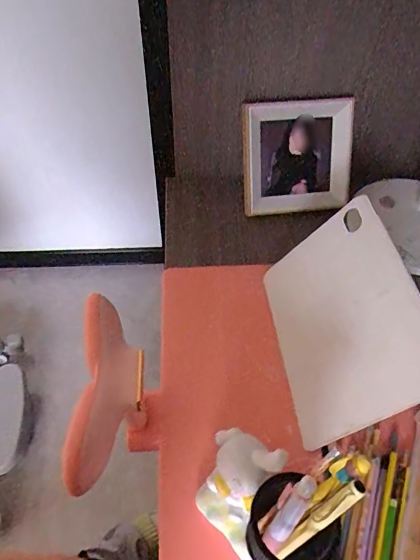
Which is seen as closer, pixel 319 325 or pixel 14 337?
pixel 319 325

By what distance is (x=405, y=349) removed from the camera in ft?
1.50

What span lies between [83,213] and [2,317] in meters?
0.43

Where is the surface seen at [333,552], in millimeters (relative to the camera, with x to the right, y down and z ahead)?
(119, 263, 421)

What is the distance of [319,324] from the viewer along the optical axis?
56.0 cm

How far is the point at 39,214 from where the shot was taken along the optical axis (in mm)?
1439

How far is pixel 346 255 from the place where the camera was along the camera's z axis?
0.56m

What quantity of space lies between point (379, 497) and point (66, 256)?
140.7 centimetres

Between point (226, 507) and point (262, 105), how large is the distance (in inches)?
22.97

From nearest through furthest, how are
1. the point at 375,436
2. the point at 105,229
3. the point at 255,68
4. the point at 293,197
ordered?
the point at 375,436 < the point at 255,68 < the point at 293,197 < the point at 105,229

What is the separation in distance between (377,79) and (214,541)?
0.74m

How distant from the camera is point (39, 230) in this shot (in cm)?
151.4

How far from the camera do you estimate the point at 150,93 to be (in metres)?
0.75

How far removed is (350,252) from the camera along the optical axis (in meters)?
0.56

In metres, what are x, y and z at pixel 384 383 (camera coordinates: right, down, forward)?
(0.183, 0.109, 0.458)

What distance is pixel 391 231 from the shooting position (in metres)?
0.76

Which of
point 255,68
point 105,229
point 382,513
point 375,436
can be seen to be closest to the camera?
point 382,513

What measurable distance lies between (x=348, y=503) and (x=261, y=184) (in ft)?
1.76

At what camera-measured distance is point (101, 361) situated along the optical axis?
436 mm

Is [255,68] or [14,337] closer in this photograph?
[255,68]

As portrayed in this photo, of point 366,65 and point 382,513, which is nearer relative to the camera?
point 382,513

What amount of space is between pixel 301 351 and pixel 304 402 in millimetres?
67

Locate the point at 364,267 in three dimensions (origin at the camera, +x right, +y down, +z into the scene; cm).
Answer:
(19.0, -1.5, 53.6)
